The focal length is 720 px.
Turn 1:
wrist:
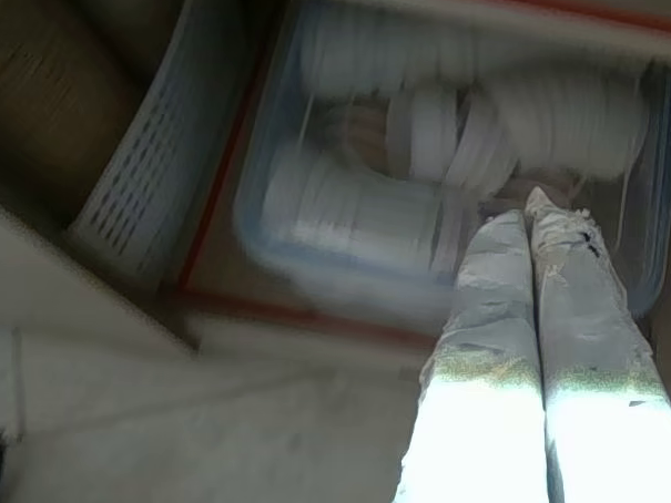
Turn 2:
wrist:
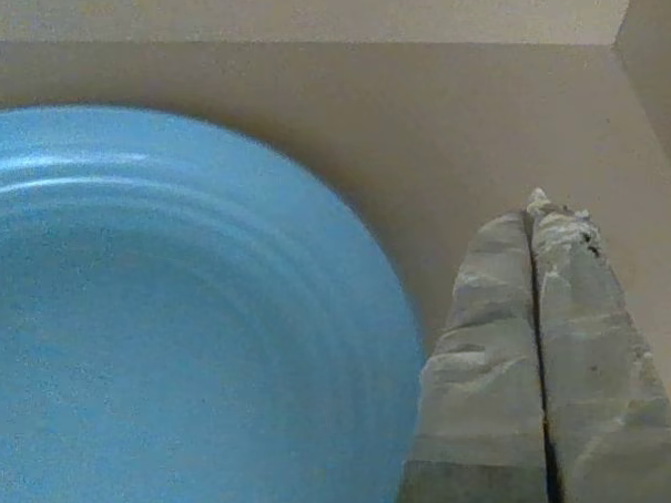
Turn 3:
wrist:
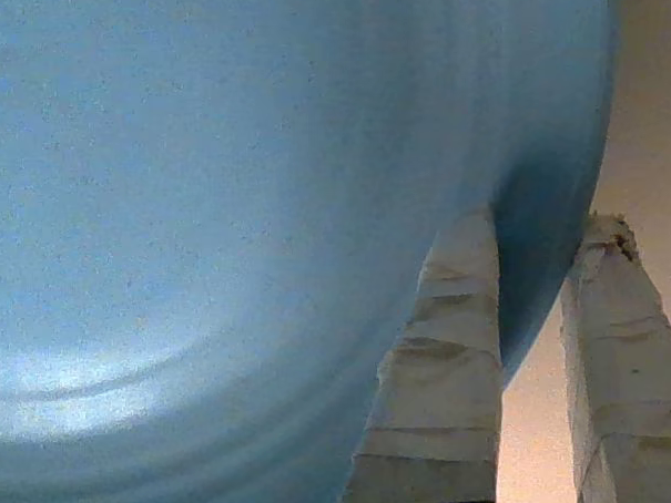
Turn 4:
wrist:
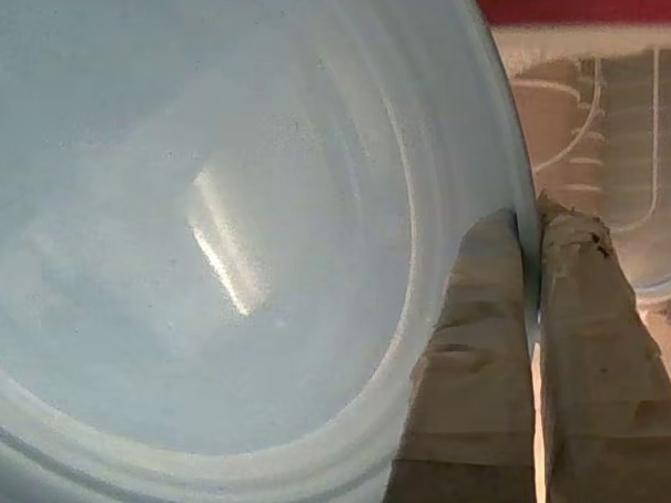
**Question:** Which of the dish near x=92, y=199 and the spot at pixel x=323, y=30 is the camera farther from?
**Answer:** the dish near x=92, y=199

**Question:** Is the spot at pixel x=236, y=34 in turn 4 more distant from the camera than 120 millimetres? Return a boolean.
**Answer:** true

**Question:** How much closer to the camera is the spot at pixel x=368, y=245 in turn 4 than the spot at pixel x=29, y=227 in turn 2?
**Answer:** 82 millimetres

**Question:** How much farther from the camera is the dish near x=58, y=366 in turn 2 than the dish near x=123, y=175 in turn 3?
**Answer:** 40 millimetres

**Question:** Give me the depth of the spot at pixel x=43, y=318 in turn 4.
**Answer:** 203 millimetres

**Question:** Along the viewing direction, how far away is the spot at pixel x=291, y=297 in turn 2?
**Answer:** 224 millimetres

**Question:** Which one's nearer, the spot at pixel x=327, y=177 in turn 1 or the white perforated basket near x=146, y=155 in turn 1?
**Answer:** the spot at pixel x=327, y=177 in turn 1

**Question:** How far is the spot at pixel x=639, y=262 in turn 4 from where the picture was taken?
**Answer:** 332 millimetres

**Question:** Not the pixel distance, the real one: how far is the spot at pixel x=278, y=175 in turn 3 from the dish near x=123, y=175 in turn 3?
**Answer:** 37 millimetres

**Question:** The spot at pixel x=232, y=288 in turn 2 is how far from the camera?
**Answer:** 229 millimetres

